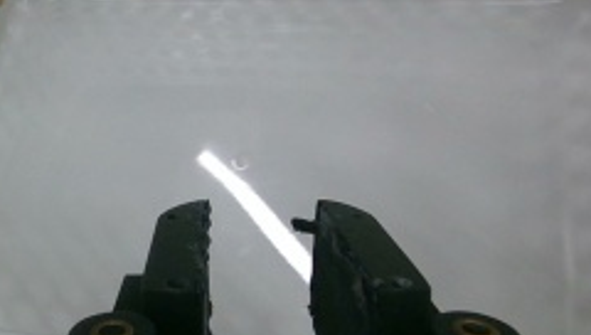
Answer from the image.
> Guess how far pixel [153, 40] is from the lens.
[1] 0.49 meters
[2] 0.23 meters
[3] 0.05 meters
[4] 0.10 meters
[2]
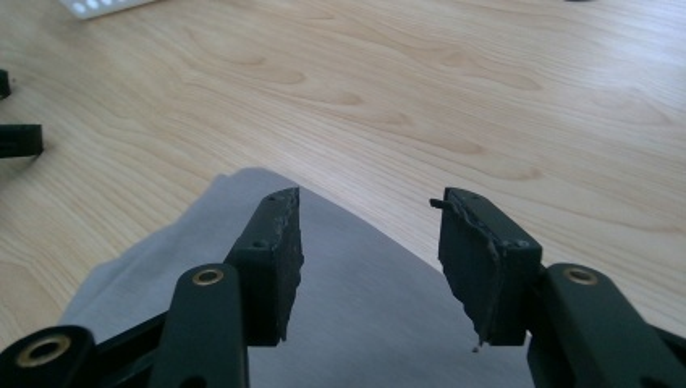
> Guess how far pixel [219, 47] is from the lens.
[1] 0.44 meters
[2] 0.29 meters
[2]
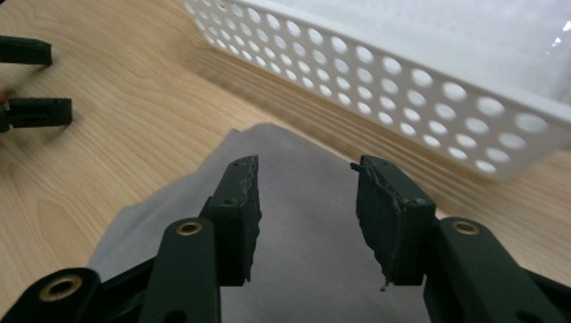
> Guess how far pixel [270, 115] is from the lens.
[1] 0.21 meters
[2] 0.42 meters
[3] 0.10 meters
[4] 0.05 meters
[1]
